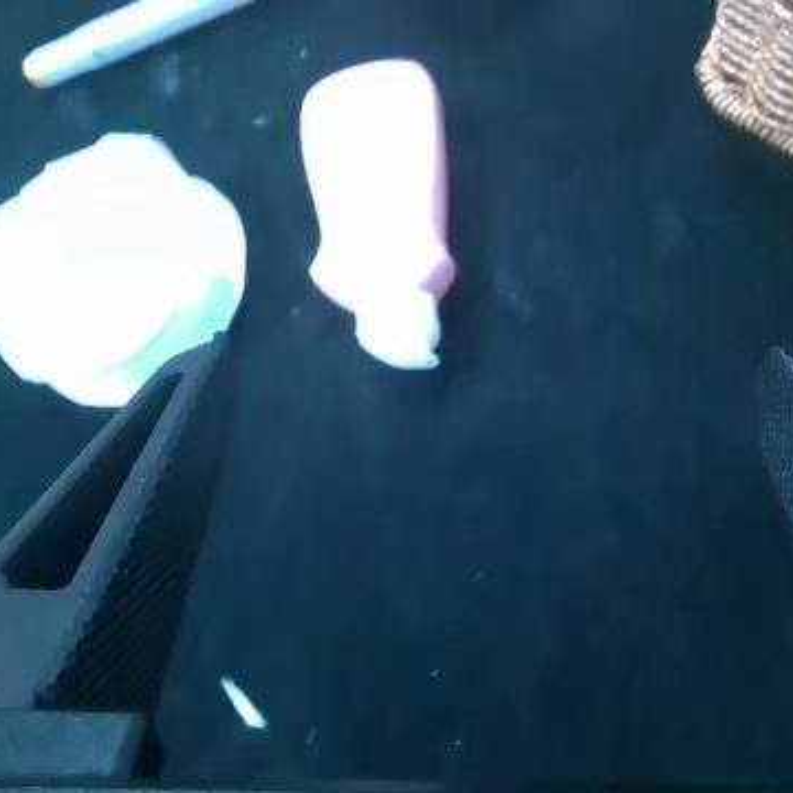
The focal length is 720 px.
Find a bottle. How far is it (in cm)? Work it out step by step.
Location: (368, 124)
Edge pixels: (320, 221), (445, 211)
Size in pixels = √((445 − 320)² + (221 − 211)²) = 125 px
Physical size ≈ 4.7 cm
Distance = focal length × physical size / size in pixels = 720 × 4.7 / 125 = 27.1 cm
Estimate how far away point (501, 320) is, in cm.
25.9
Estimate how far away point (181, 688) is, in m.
0.245
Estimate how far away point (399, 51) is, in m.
0.305
